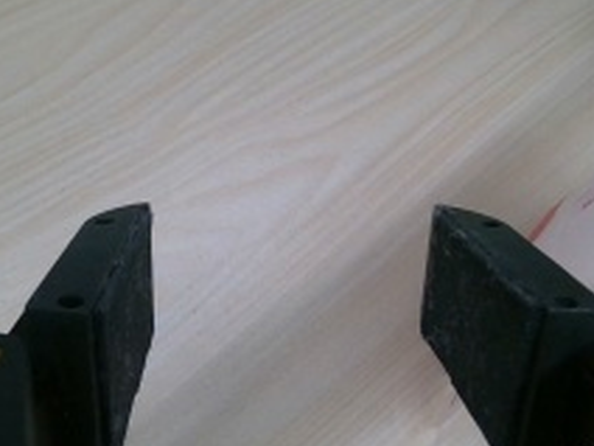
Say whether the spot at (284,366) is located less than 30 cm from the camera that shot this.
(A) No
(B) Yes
B
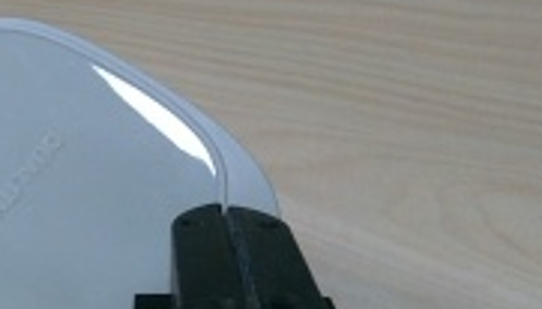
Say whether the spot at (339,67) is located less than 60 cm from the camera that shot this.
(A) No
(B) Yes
B
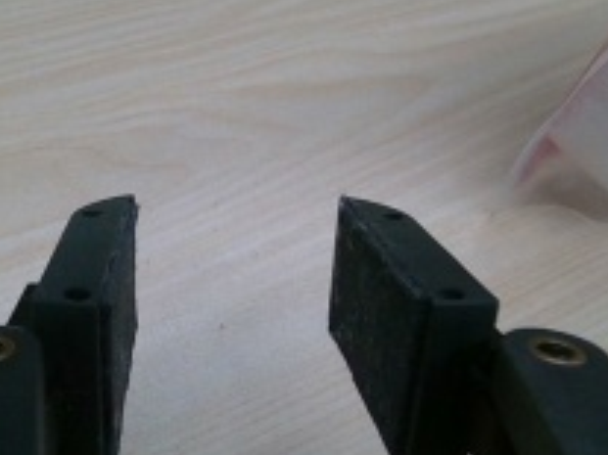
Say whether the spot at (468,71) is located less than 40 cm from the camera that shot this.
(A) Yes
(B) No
A
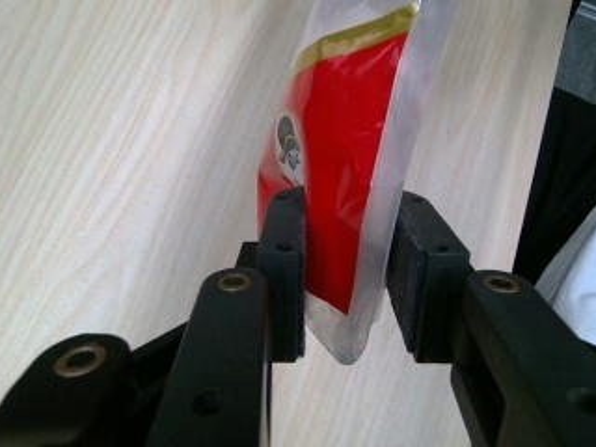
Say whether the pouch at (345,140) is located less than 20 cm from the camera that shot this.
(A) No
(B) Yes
B
